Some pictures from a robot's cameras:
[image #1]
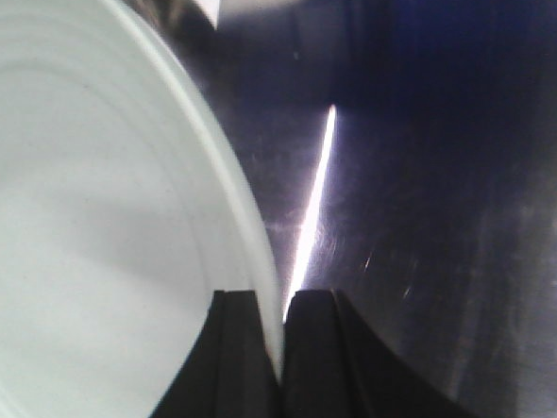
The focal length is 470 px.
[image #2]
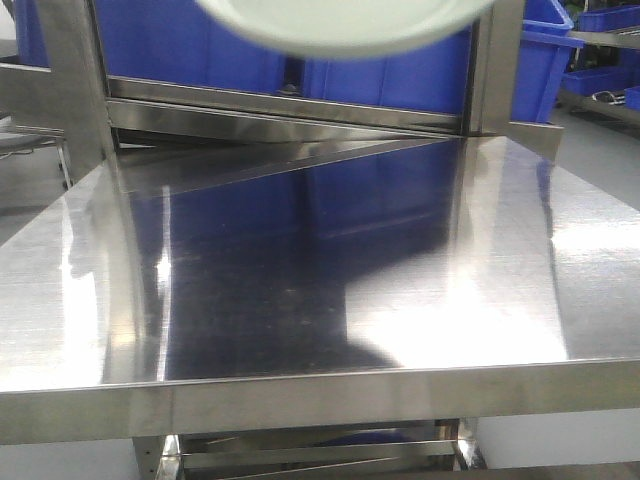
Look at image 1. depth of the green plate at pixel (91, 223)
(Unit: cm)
approximately 14.8cm
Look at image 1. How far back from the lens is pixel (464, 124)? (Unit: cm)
approximately 38.7cm
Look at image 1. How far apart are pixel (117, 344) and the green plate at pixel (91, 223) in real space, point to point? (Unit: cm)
approximately 3.9cm
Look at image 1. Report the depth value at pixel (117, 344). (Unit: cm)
approximately 15.0cm
